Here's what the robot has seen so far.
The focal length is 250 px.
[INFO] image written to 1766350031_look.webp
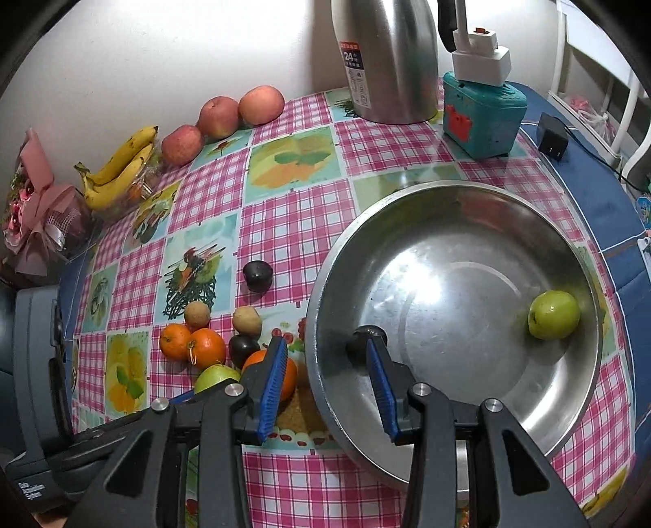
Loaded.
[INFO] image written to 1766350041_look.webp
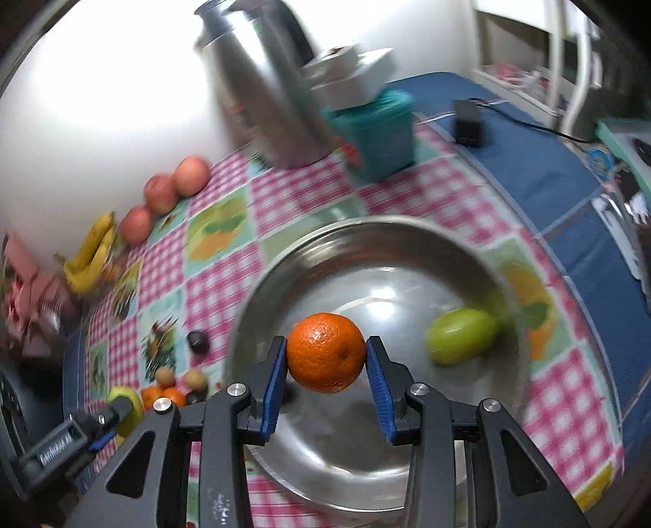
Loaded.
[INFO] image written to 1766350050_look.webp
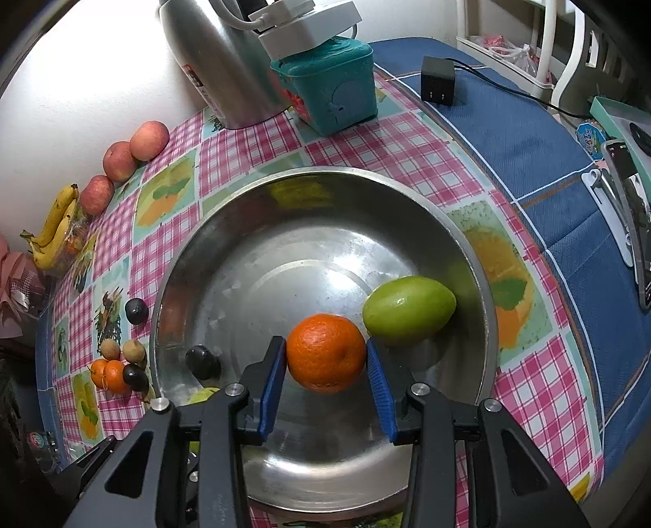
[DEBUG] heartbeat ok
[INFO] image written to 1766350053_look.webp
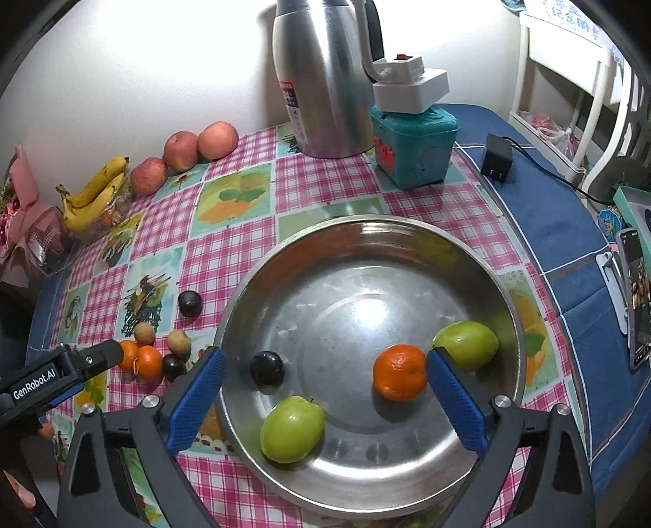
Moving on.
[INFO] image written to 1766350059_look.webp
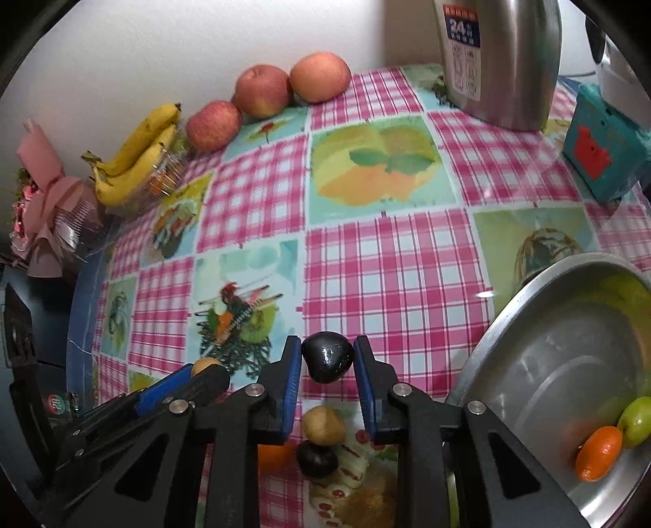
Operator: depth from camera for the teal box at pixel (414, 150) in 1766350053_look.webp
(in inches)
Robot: 8.4 inches
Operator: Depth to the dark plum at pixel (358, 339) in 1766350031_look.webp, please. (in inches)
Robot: 6.4 inches
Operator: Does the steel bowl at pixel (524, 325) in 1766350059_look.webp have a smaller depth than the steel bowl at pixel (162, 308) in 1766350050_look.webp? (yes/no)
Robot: yes
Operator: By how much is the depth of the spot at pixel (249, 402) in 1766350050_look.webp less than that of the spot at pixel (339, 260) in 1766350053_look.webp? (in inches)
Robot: 5.9 inches
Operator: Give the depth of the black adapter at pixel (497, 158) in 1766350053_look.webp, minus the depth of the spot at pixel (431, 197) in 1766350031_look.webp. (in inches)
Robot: 1.8 inches
